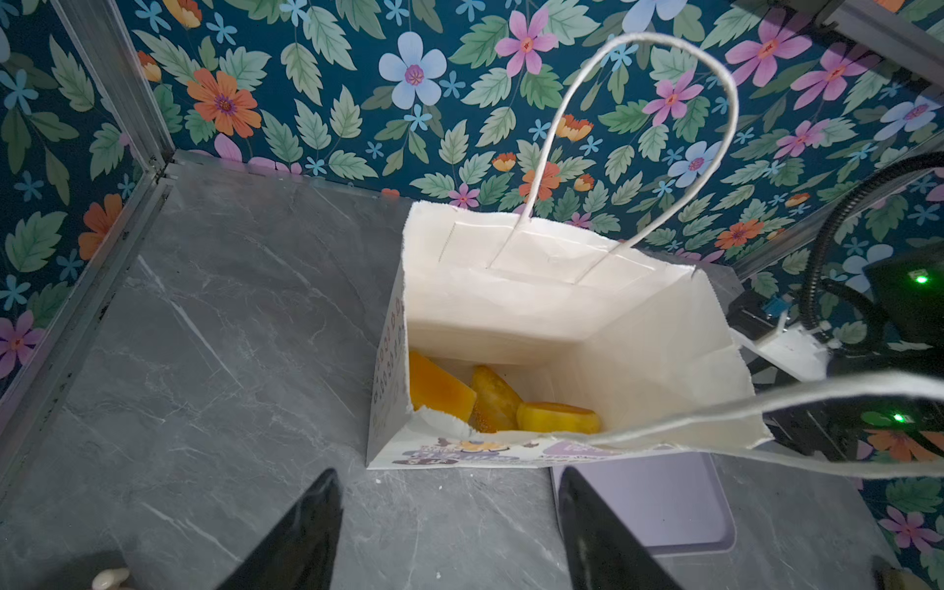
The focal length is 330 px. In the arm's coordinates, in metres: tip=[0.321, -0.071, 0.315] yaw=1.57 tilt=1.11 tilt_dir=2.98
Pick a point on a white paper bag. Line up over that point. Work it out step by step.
White paper bag: pixel (561, 306)
Where the gripper would land: (360, 533)
Offset right in the image ≈ 0.131 m
Offset up in the image ≈ 0.145 m
Image right, in the arm's axes = (cos(yaw), sin(yaw)) = (cos(1.57), sin(1.57)) = (0.001, 1.000)
Image up, in the arm's axes = (-sin(yaw), cos(yaw)) = (-1.000, 0.001)
Move = offset right × image right + offset up × image up = 0.131 × (0.001, 1.000) + 0.145 × (-1.000, 0.001) = (-0.145, 0.131) m
New position = tip + move = (0.321, -0.071) + (-0.145, 0.131) = (0.176, 0.060) m
Length of the move = √((-0.145)² + 0.131²) = 0.195 m
Lined up before the move (within 0.02 m)? 0.195 ≥ 0.02, so no
